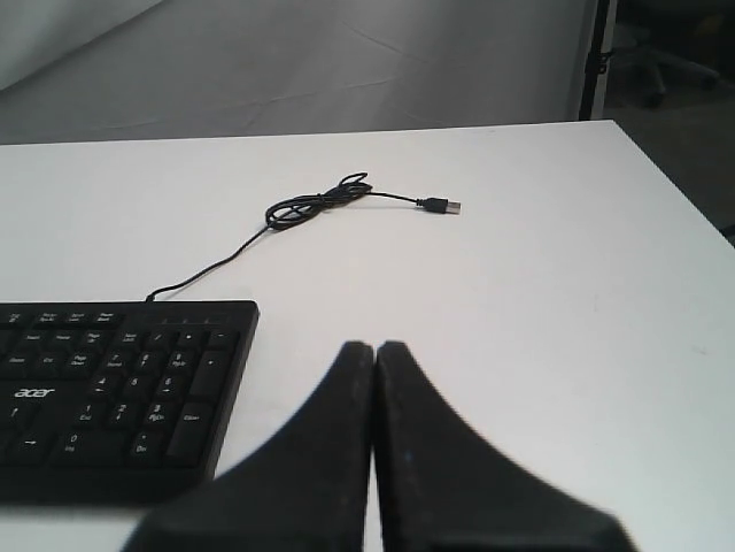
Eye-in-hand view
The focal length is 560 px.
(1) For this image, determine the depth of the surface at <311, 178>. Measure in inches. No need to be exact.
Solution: Estimated at 23 in.
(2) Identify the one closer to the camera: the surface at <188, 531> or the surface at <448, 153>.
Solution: The surface at <188, 531> is closest.
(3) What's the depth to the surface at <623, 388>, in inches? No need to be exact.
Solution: 14 in or so.
